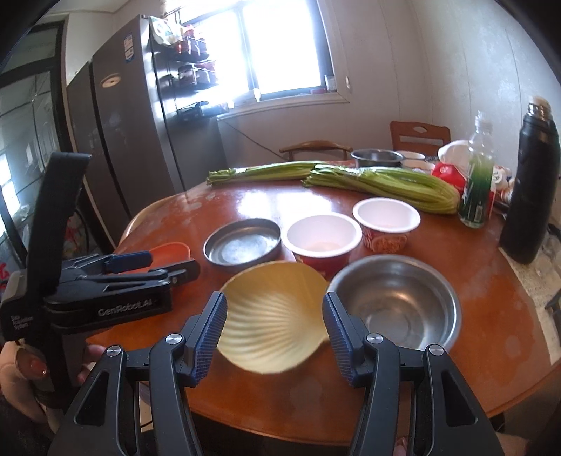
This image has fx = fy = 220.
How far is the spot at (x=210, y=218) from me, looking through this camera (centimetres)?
50.3 cm
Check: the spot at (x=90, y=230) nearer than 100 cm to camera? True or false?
false
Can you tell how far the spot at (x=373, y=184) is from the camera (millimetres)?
447 mm
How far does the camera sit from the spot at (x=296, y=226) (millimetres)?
318 mm
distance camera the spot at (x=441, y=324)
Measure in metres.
0.162 m
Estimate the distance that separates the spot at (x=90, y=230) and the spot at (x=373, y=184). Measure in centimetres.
203.8 cm
